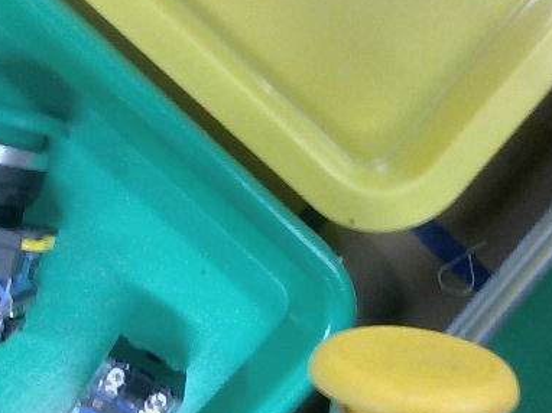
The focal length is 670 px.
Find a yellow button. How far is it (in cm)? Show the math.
Location: (415, 381)
Endpoints: (311, 368), (517, 398)
Size in pixels = sqrt((517 - 311)^2 + (398 - 368)^2) = 208 px
True size ≈ 4.1 cm
Distance from the camera = focal length * true size / size in pixels = 670 * 4.1 / 208 = 13.2 cm
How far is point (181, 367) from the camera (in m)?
0.25
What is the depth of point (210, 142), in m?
0.23
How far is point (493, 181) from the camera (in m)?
0.27
